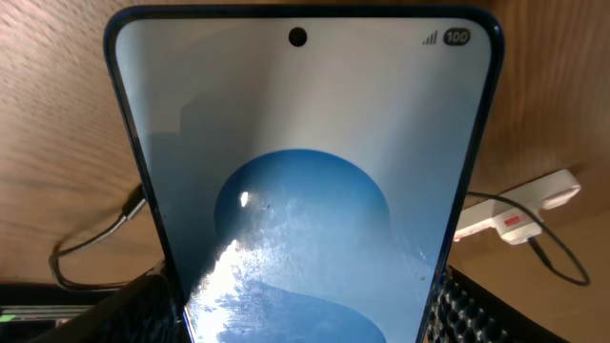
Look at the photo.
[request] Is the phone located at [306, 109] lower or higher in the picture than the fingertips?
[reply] Higher.
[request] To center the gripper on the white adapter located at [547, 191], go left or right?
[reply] Right.
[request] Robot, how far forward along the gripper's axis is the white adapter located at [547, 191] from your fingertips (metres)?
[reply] 0.259 m.
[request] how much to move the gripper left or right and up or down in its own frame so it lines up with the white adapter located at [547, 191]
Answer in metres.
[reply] 0.296 m to the right, 0.116 m down.
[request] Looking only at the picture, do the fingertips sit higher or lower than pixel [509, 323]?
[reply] Higher.
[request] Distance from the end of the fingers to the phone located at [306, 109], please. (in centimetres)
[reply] 5.5 cm.
